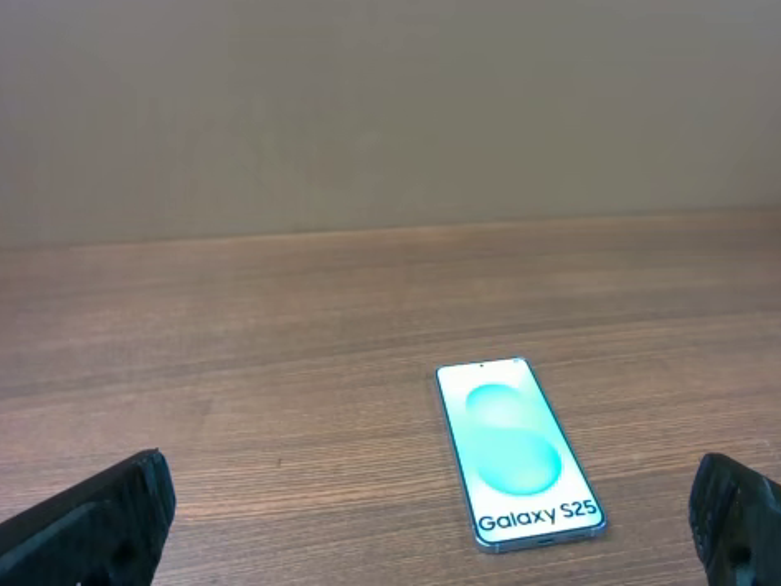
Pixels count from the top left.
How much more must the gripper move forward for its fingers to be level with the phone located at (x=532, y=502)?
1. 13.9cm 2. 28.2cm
1. 13.9cm

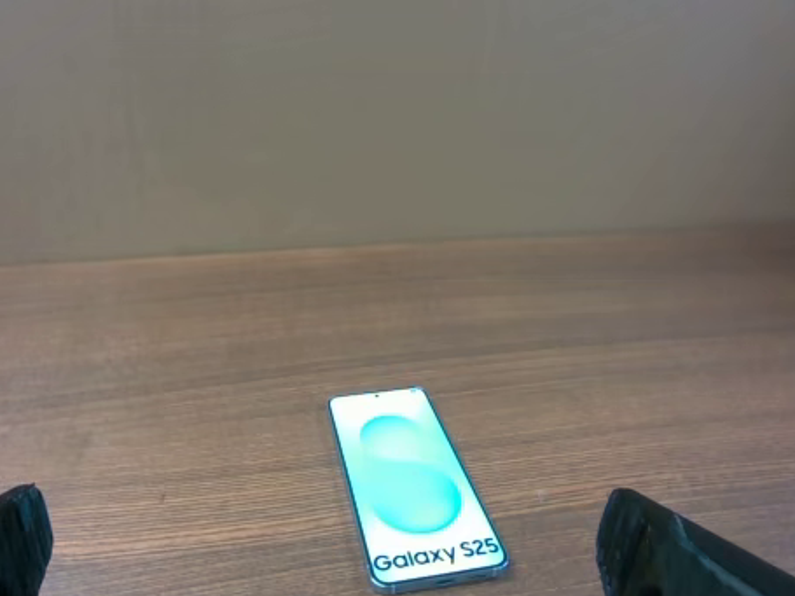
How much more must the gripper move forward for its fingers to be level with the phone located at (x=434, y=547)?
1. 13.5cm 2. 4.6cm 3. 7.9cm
1. 13.5cm

